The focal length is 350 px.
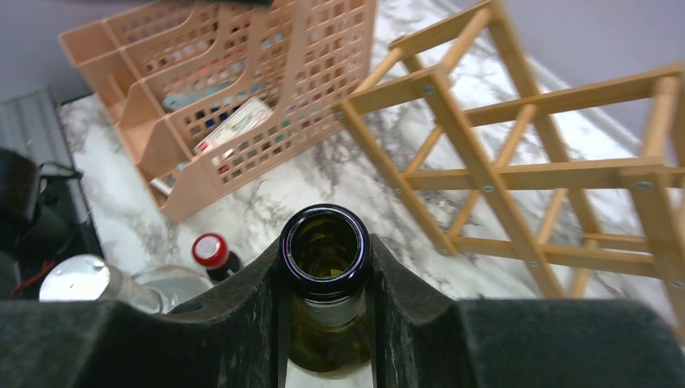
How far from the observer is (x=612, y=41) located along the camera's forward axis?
51.1cm

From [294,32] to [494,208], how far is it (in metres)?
0.259

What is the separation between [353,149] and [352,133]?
0.543ft

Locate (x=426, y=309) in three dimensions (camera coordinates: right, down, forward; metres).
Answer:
(0.017, 0.023, 0.071)

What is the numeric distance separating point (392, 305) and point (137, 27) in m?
0.637

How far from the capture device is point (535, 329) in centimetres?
3.3

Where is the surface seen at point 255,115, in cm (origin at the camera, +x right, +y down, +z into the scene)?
(-11.7, -10.7, 46.3)

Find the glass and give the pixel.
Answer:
(325, 279)

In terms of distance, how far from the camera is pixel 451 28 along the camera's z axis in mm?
331

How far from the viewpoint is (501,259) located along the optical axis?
0.433 meters

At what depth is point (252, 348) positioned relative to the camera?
0.082 meters

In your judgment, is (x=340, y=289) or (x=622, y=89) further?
(x=622, y=89)

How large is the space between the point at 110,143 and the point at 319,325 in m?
0.519

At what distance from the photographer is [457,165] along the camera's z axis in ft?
1.651

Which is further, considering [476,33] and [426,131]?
[426,131]

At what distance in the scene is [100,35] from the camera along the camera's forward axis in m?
0.513

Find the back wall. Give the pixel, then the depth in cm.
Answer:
(602, 36), 52.0 cm

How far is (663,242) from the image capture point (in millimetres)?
241

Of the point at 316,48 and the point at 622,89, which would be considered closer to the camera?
the point at 622,89
